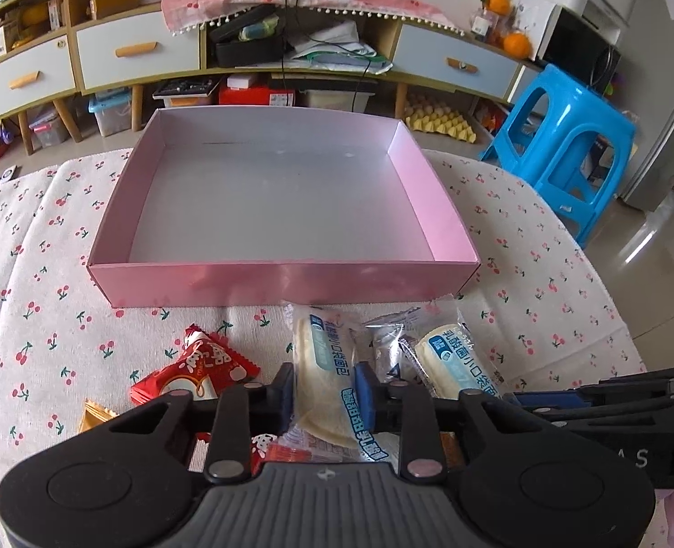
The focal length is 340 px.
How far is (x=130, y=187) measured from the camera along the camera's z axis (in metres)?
0.218

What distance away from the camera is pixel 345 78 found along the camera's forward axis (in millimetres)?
889

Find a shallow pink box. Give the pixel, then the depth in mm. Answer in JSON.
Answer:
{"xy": [282, 282], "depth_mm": 200}

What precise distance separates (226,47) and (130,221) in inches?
30.28

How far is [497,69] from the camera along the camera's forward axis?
2.975 ft

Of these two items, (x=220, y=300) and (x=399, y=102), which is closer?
(x=220, y=300)

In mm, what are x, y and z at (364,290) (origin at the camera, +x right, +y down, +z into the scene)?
(18, 11, 219)

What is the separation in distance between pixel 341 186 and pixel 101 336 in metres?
0.239

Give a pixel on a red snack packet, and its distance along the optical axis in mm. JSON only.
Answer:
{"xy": [196, 369], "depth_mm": 145}

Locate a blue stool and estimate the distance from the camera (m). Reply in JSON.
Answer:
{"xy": [562, 134], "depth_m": 0.687}

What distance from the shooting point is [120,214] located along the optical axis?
20.0cm

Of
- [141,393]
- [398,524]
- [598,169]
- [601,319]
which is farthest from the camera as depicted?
[598,169]

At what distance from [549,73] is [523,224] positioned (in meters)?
0.787

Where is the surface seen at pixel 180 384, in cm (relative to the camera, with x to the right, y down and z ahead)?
(-7.3, 5.1, 13.9)

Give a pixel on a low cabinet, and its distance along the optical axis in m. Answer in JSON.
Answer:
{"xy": [138, 52], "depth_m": 0.644}

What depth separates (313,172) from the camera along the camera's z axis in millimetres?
315

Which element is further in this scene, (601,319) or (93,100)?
(93,100)

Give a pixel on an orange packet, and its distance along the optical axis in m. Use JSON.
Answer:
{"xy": [95, 413], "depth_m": 0.139}

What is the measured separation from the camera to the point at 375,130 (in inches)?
13.05

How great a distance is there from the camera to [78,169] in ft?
0.868

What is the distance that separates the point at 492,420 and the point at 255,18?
94.9 centimetres

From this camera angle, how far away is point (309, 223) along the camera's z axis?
0.888ft

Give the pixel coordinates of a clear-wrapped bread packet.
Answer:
(322, 346)
